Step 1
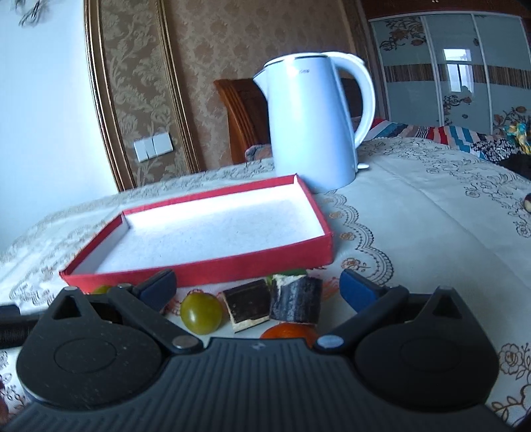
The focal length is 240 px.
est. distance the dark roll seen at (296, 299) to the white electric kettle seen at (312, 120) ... 12.0 inches.
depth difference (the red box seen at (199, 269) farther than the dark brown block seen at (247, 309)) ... 2.1 inches.
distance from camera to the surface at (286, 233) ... 11.4 inches.
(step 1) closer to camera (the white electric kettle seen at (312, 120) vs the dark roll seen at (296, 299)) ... The dark roll.
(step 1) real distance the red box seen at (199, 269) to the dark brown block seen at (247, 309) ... 2.8 inches.
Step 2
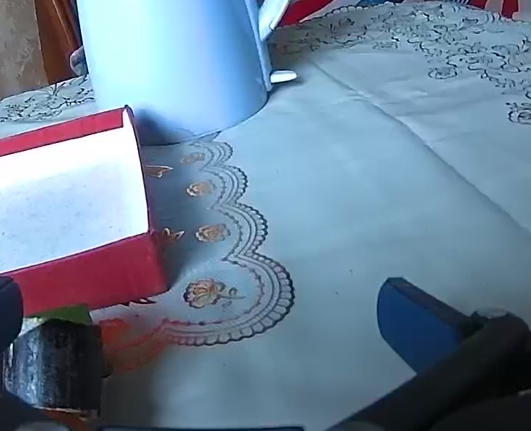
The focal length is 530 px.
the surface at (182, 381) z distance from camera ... 7.7 inches.
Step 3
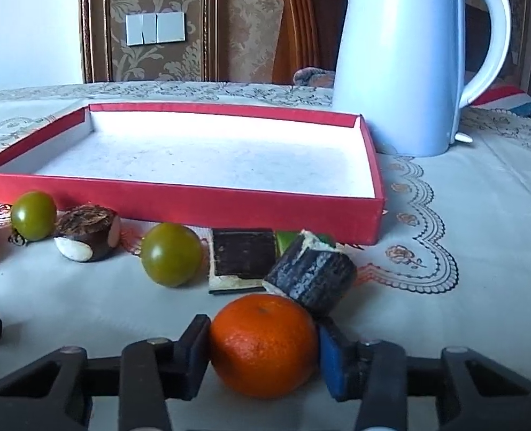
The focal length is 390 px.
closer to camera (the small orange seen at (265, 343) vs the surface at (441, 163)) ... The small orange seen at (265, 343).
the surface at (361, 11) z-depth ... 15.1 inches.
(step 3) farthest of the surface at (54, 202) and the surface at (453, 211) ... The surface at (453, 211).
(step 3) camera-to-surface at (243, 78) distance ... 50.5 inches.
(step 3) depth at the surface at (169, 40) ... 41.0 inches.
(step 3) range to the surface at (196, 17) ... 41.6 inches.
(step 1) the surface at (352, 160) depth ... 15.9 inches.
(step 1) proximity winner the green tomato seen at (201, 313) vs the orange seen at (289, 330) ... The orange.
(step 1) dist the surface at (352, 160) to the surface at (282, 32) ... 63.3 inches.
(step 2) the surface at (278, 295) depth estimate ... 9.2 inches.
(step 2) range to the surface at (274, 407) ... 7.1 inches.
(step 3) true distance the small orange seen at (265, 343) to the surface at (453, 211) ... 9.4 inches.
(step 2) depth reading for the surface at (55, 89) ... 24.8 inches.
